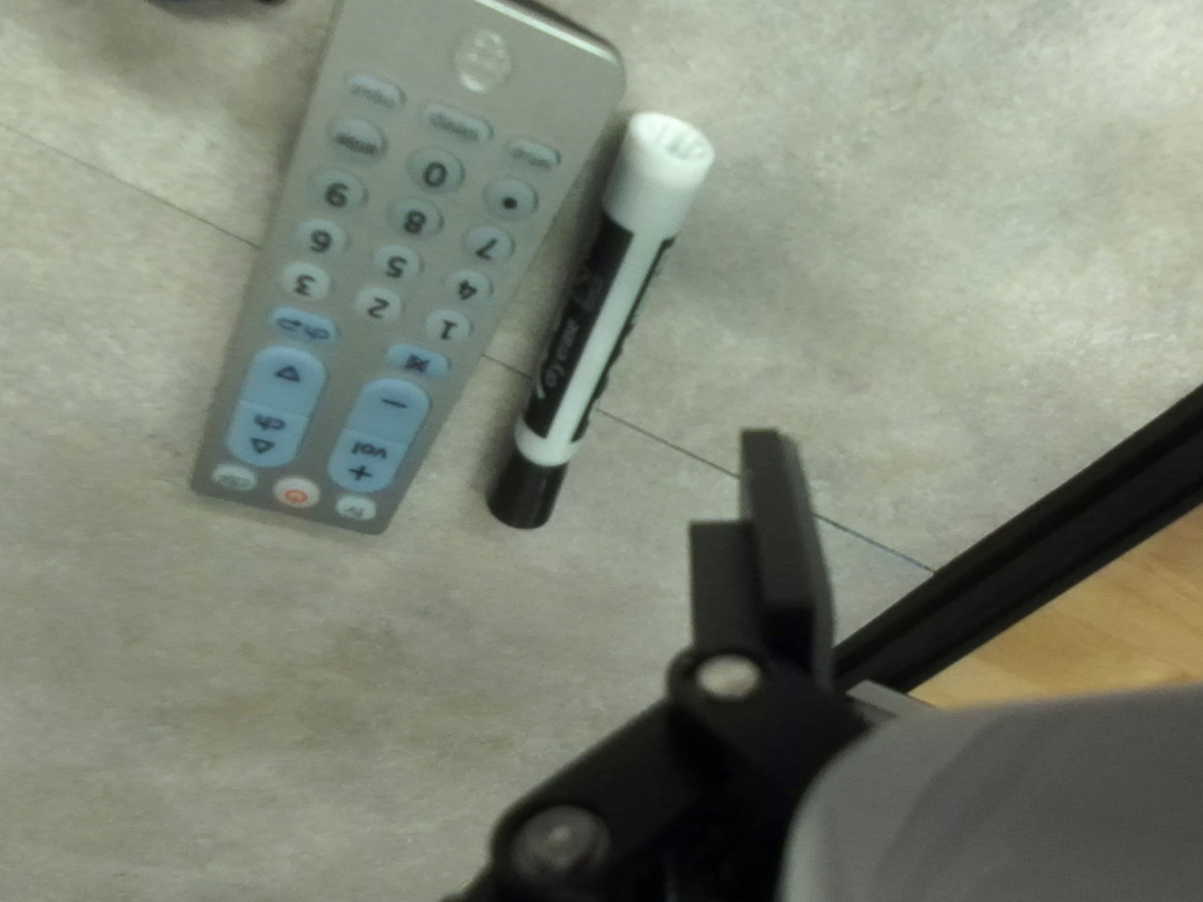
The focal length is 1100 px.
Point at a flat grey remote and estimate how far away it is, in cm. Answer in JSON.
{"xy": [410, 236], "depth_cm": 21.2}
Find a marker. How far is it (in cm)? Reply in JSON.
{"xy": [600, 318], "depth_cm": 24.3}
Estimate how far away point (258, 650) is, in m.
0.351
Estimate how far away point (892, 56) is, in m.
0.222
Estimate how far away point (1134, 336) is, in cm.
28.4
